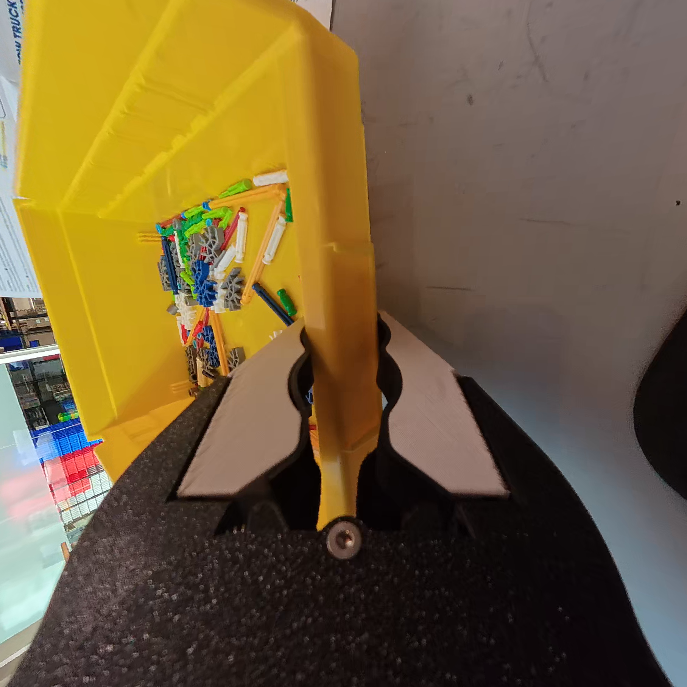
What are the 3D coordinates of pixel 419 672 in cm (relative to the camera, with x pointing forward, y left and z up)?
(3.8, -1.0, -4.2)

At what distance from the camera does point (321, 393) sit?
0.12 metres

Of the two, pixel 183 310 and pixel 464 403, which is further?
pixel 183 310

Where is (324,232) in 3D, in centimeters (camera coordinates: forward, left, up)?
(9.4, 0.6, 3.4)

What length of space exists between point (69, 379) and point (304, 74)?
329mm

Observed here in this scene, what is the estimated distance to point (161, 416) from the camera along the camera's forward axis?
1.004 feet

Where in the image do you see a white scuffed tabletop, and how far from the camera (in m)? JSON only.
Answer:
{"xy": [537, 180], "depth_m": 0.141}

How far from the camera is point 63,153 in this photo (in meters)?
0.17

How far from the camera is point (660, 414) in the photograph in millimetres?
124

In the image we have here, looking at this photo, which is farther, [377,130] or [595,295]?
[377,130]

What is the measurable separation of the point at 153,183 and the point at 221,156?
80mm

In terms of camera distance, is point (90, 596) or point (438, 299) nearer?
point (90, 596)

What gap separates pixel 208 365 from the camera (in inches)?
11.74

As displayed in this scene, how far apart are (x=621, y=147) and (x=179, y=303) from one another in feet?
1.11

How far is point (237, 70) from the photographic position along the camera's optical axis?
99 mm

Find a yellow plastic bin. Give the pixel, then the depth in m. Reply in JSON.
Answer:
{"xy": [337, 227], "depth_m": 0.097}

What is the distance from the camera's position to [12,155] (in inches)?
10.23

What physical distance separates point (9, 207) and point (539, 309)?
42.8 centimetres

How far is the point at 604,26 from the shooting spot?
0.12 meters
